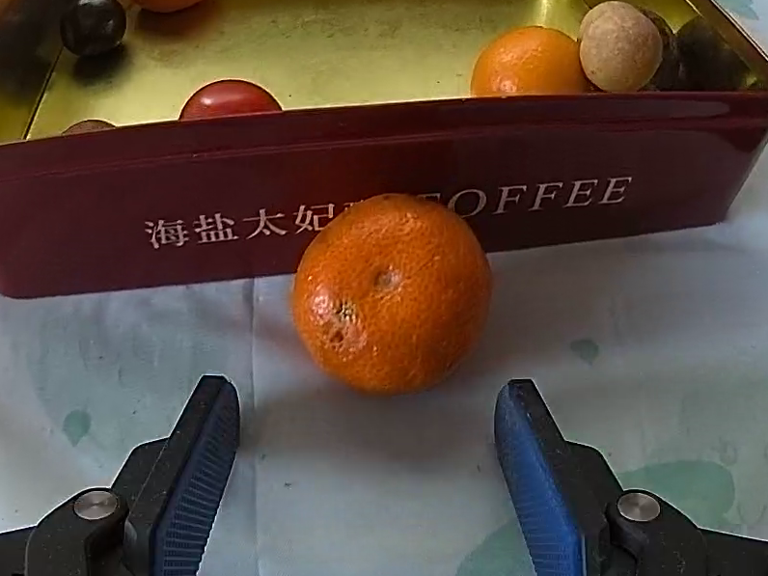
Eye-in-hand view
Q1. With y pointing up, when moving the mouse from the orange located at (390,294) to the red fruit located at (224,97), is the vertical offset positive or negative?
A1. Positive

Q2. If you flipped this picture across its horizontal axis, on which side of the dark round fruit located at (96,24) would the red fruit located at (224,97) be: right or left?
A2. Right

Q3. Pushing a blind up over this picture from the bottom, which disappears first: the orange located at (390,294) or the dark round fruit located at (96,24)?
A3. The orange

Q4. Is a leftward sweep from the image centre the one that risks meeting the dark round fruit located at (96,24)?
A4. Yes

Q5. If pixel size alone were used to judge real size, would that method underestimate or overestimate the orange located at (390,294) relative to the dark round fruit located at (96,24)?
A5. Overestimate

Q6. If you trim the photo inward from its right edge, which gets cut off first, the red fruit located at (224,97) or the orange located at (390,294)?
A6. The orange

